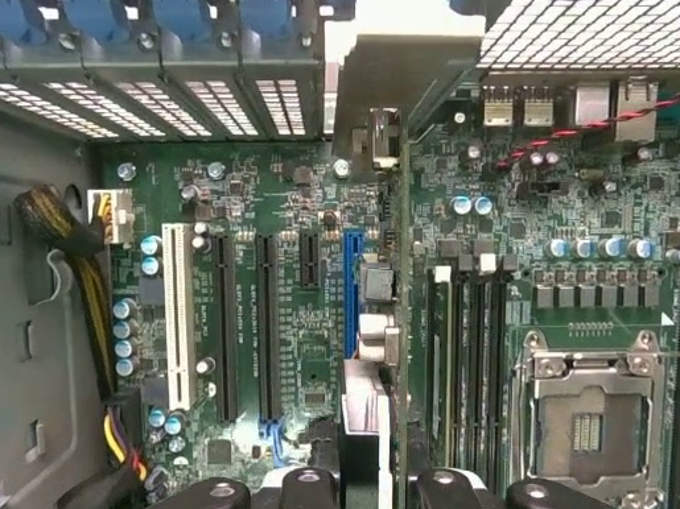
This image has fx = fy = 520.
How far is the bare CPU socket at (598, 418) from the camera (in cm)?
26.4
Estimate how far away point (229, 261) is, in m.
0.241
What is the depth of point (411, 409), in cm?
25.3
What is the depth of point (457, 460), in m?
0.254
